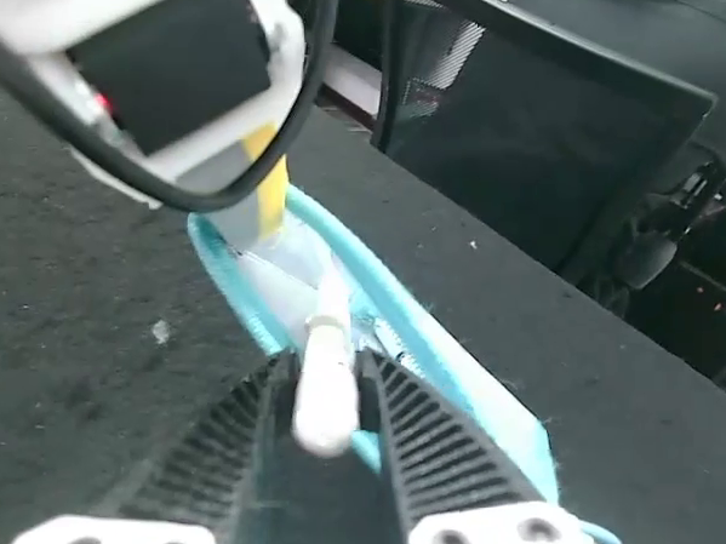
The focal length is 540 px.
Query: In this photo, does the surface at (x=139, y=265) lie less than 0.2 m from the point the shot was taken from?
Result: No
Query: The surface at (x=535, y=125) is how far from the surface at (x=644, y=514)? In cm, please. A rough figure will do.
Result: Approximately 51 cm
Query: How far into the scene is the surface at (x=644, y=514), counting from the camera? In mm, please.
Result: Approximately 275 mm
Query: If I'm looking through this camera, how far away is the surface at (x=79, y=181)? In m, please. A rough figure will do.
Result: Approximately 0.34 m
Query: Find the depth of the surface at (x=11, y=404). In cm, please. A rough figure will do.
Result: Approximately 22 cm
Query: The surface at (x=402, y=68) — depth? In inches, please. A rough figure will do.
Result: Approximately 31 in
